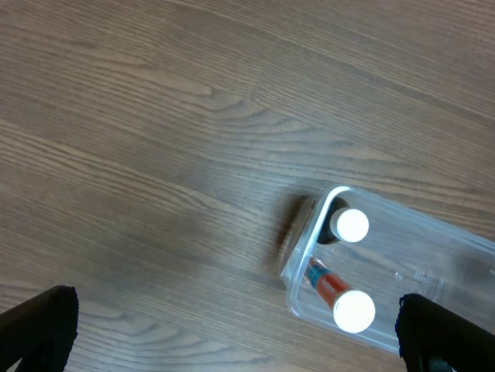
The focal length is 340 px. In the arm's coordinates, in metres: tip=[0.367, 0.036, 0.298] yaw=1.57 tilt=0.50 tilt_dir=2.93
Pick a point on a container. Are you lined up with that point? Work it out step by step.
Container: at (417, 256)
Where the gripper would land: (206, 222)
Error right in the picture ≈ 0.267 m
Error up in the picture ≈ -0.043 m
Picture right, in the arm's axes = (cos(yaw), sin(yaw)) = (cos(1.57), sin(1.57)) = (0.001, 1.000)
Picture up, in the arm's axes = (-sin(yaw), cos(yaw)) = (-1.000, 0.001)
Move = error right × picture right + error up × picture up = 0.267 × (0.001, 1.000) + (-0.043) × (-1.000, 0.001) = (0.043, 0.267) m
New position = tip + move = (0.367, 0.036) + (0.043, 0.267) = (0.410, 0.303) m
Distance to move = √(0.043² + 0.267²) = 0.270 m
Lined up (within 0.02 m)? 0.270 ≥ 0.02, so no
